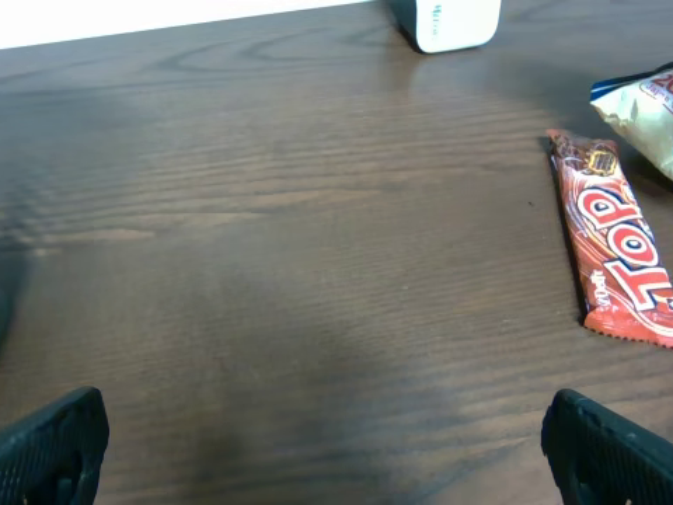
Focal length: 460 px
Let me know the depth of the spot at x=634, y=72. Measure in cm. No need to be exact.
44 centimetres
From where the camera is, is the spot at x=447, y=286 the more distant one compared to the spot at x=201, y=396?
yes
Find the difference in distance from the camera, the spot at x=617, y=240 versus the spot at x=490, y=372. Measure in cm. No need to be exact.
4 centimetres
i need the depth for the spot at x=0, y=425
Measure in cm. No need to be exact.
22 centimetres
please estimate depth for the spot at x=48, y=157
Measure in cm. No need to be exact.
36 centimetres
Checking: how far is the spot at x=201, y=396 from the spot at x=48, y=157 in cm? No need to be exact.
26 centimetres
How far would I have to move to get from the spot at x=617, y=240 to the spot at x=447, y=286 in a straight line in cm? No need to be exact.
10 centimetres
